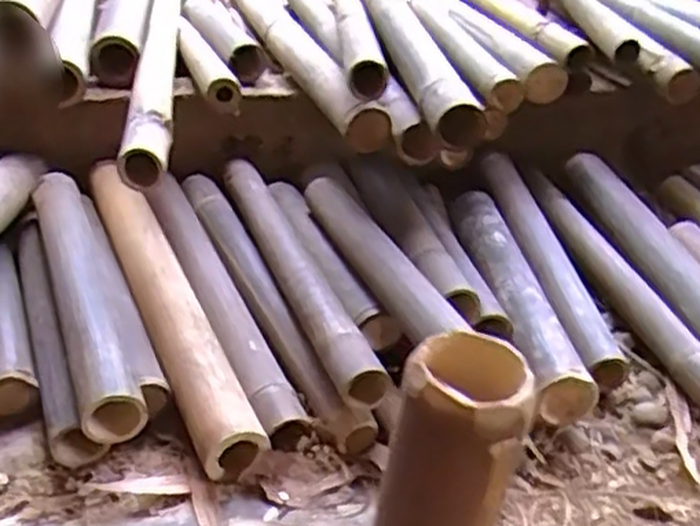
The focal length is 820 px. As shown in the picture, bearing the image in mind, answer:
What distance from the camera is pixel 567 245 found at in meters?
1.260

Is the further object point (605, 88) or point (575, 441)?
point (605, 88)

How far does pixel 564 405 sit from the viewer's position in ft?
3.167

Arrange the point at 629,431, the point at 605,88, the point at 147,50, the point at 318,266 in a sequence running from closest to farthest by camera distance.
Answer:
the point at 629,431, the point at 318,266, the point at 147,50, the point at 605,88

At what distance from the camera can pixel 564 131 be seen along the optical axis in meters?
1.497

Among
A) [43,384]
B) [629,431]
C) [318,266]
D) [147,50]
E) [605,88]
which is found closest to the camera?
[43,384]

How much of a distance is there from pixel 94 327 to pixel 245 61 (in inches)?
23.57

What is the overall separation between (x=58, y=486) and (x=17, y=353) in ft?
0.588

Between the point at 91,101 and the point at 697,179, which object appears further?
the point at 697,179

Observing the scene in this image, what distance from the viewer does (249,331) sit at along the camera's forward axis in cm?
105.6

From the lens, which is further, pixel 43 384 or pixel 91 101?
pixel 91 101

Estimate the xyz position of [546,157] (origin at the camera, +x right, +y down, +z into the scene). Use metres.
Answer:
(0.362, -0.194, 1.528)

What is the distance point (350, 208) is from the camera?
45.79 inches

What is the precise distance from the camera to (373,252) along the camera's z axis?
1.076 m

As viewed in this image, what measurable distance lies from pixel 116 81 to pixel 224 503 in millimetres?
713

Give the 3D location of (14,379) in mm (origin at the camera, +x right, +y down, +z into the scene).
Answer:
(-382, 132, 925)

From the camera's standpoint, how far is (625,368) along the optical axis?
43.27 inches

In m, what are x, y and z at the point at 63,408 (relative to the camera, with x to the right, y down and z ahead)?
(-0.312, 0.158, 0.887)

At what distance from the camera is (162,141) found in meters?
0.973

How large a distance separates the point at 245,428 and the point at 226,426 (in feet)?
0.070

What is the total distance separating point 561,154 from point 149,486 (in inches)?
39.16

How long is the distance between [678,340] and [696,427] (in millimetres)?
117

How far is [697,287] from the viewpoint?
1.128 metres
